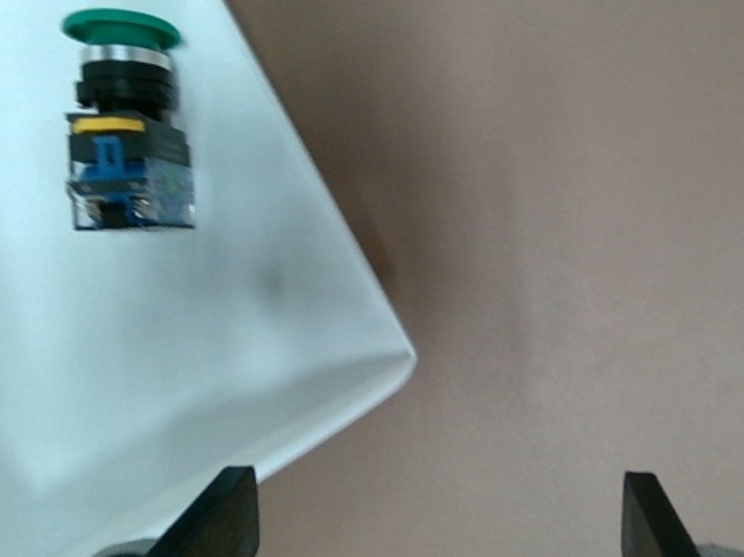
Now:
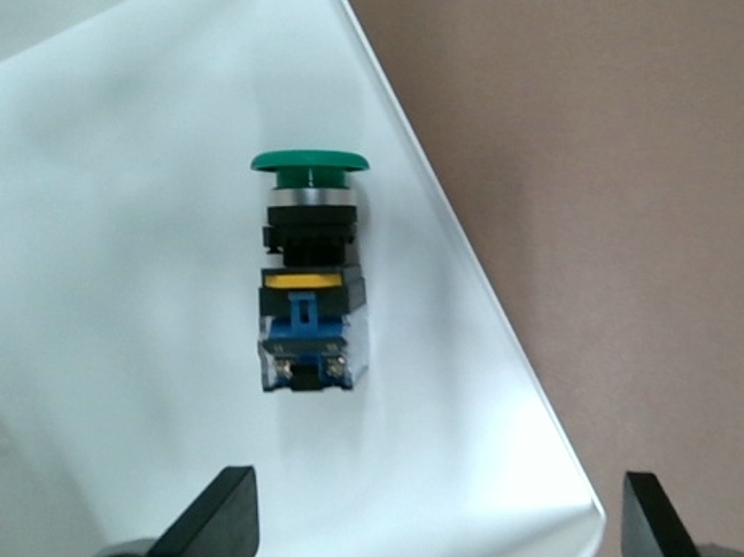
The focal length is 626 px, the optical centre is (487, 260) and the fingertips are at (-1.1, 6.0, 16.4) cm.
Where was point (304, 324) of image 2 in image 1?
[111, 167]
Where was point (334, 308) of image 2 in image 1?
[136, 151]
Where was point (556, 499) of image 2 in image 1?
[372, 344]
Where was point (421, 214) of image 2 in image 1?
[245, 96]
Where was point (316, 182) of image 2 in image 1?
[126, 43]
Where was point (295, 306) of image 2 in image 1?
[101, 149]
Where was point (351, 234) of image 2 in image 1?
[164, 95]
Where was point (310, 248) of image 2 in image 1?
[117, 100]
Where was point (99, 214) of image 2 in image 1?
out of view
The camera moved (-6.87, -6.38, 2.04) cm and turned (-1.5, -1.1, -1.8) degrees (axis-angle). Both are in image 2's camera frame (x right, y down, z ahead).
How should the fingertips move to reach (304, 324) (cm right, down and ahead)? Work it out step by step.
Match in image 1: (111, 167)
Lens distortion: small
Corrected for the turn = (111, 167) rotated by (1.5, 1.1, 1.8) degrees = (129, 140)
Shift in y = 140 - 324 = -184 px
Pixels from centre = 140 - 260 = -120 px
Depth = (focal length × move down - pixels from centre × move ahead) / shift = (626 × (-6.38) - (-120) × 2.04) / (-184) = (-3993.88 - (-244.8)) / (-184) = -3749.08 / (-184) = 20.4 cm
Right of the camera = (x - centre x) × depth / focal length = (304 - 487) × 20.4 / 626 = -6.0 cm
Down from the camera = (y - centre y) × depth / focal length = (324 - 260) × 20.4 / 626 = 2.1 cm
Offset = (right, down, depth) - fingertips = (-6.0, 2.1, 20.4) - (-1.1, 6.0, 16.4) = (-4.9, -3.9, 4.0) cm
Between the fingers? no
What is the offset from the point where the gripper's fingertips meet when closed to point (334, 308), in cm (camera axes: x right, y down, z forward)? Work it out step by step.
Match in image 1: (136, 151)
Lens distortion: small
Corrected for the turn = (136, 151) rotated by (1.5, 1.1, 1.8) degrees = (154, 125)
Shift in y = 125 - 308 = -183 px
Pixels from centre = 125 - 260 = -135 px
Depth = (focal length × move down - pixels from centre × move ahead) / shift = (626 × (-6.38) - (-135) × 2.04) / (-183) = (-3993.88 - (-275.4)) / (-183) = -3718.48 / (-183) = 20.3 cm
Right of the camera = (x - centre x) × depth / focal length = (334 - 487) × 20.3 / 626 = -5.0 cm
Down from the camera = (y - centre y) × depth / focal length = (308 - 260) × 20.3 / 626 = 1.6 cm
Offset = (right, down, depth) - fingertips = (-5.0, 1.6, 20.3) - (-1.1, 6.0, 16.4) = (-3.9, -4.4, 3.9) cm
Between the fingers? no
